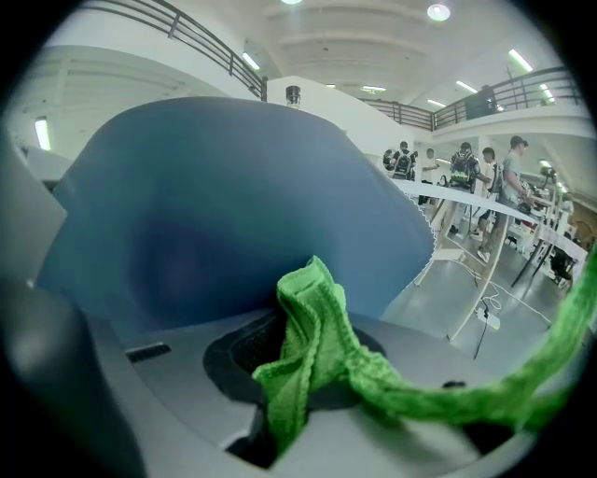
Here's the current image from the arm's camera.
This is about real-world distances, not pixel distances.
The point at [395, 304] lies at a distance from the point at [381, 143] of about 377.3 centimeters.
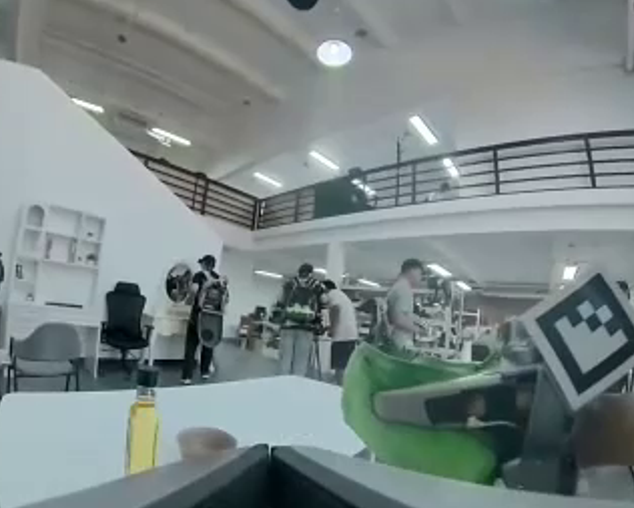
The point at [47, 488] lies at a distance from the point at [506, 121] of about 595.4 centimeters.
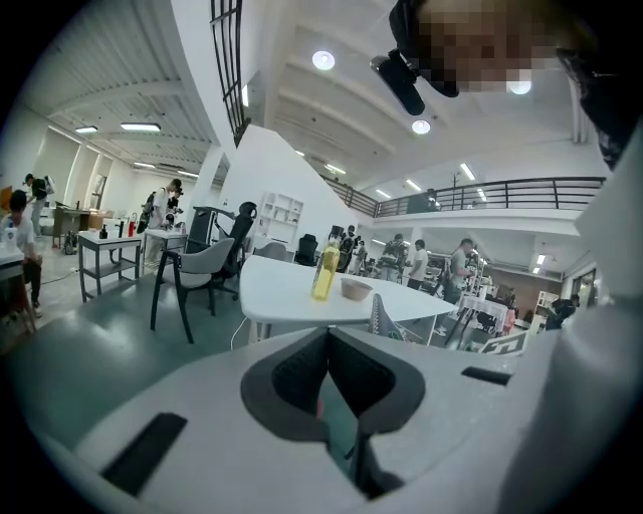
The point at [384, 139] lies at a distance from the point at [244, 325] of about 717.9 centimeters.
